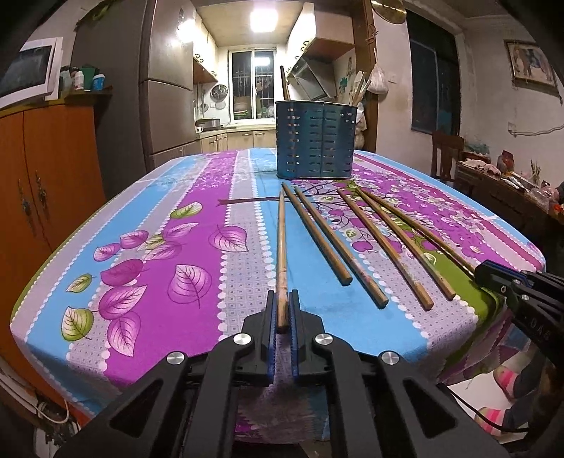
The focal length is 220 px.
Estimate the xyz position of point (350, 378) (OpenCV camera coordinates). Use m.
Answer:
(0.022, 0.044, 0.057)

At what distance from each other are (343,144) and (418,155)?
5.709 ft

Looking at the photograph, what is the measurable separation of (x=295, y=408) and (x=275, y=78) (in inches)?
159.48

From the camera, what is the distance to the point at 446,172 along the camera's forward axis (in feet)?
5.143

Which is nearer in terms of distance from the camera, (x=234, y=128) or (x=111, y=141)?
(x=111, y=141)

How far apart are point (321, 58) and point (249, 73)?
1.673m

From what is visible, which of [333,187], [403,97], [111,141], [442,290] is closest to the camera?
[442,290]

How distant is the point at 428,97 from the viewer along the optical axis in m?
1.328

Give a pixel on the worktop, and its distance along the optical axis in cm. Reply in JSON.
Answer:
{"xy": [141, 254], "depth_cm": 18.4}

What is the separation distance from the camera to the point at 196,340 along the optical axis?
0.109 m

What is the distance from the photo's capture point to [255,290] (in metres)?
0.148

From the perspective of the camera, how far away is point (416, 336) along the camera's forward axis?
0.344 ft

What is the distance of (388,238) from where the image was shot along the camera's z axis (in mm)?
204

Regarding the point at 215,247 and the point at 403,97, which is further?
the point at 403,97

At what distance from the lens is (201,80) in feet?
8.071

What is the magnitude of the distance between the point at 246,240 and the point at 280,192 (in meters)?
0.137

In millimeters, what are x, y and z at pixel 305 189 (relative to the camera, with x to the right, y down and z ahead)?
(38, -79, 333)

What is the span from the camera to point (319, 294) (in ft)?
0.470
